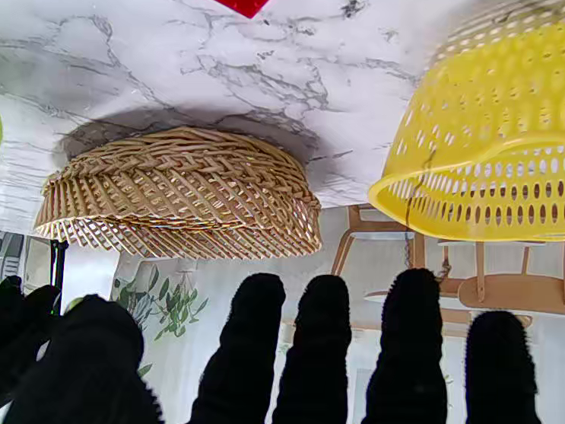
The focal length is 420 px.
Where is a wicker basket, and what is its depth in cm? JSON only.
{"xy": [185, 192], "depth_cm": 28.6}
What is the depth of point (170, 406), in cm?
92.8
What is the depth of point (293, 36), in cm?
19.9
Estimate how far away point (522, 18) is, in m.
0.173
